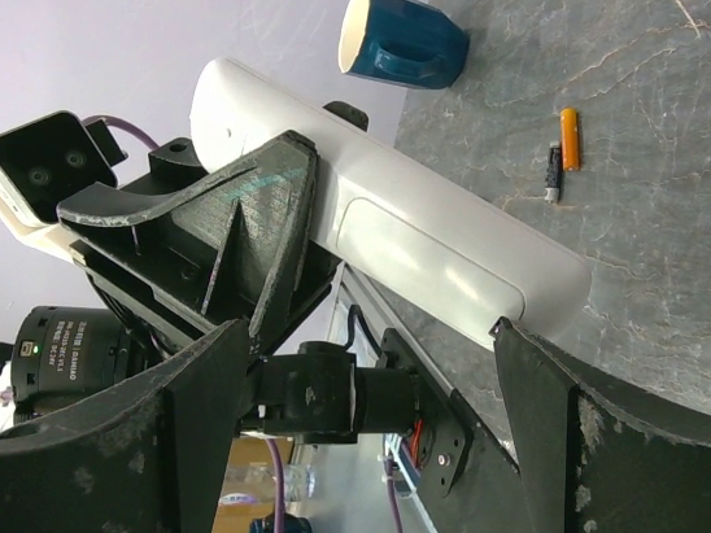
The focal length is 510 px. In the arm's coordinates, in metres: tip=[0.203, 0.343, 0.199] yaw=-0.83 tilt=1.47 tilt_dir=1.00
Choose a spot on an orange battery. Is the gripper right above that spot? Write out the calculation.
Orange battery: at (570, 142)
Spot straight below the gripper: (476, 342)
Error right in the image: about -0.068 m, ignoring height (the point only appears right of the landing spot because of the viewpoint)
Error up in the image: about 0.170 m
Image right, in the arm's axes = (cos(yaw), sin(yaw)) = (cos(-0.83), sin(-0.83)) = (0.675, -0.738)
Image up, in the arm's axes = (-sin(yaw), cos(yaw)) = (0.738, 0.675)
Move = error right * image right + error up * image up = -0.068 * (0.675, -0.738) + 0.170 * (0.738, 0.675) = (0.080, 0.165) m
New position = tip + move = (0.203, 0.343) + (0.080, 0.165) = (0.283, 0.508) m
Length of the move = sqrt(0.080^2 + 0.165^2) = 0.183 m
Lined up (within 0.02 m)? 0.183 >= 0.02, so no
